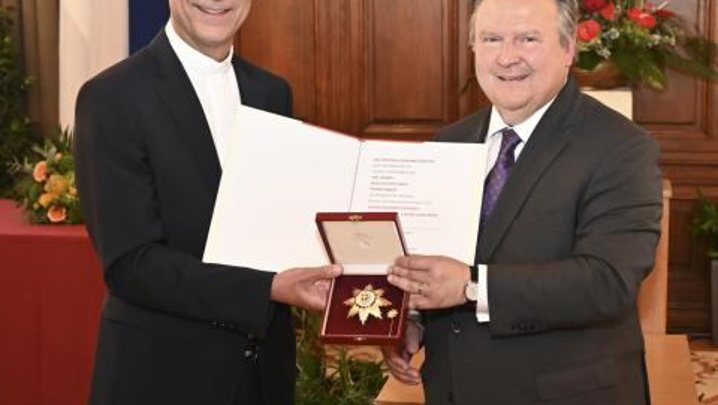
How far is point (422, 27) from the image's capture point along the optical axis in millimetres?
6137

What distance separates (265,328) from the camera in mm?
2297

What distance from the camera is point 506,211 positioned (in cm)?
222

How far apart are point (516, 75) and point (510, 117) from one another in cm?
11

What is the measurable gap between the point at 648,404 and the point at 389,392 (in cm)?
134

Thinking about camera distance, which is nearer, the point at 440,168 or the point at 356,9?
the point at 440,168

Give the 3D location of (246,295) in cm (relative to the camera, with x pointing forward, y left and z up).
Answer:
(226, 22, -18)

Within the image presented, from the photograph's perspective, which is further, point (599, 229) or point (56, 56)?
point (56, 56)

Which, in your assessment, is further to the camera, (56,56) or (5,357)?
(56,56)

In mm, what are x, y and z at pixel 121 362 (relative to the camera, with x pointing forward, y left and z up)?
(2375, 483, -326)

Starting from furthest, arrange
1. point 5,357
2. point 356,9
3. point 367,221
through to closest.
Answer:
point 356,9 > point 5,357 > point 367,221

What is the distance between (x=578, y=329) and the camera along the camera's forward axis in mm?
2214

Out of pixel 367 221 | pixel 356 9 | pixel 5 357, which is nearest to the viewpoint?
pixel 367 221

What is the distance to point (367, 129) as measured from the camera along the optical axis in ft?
20.5

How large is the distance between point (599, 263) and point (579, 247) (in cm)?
5

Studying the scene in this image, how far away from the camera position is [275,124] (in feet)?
7.47

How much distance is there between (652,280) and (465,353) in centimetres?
208

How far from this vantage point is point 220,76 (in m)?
2.49

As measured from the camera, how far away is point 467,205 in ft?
7.24

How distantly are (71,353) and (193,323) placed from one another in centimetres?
249

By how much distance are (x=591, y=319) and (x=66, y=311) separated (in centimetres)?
299

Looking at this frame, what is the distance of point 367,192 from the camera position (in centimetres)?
224

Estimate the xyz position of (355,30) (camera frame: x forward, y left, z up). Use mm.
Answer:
(6165, 20, 922)
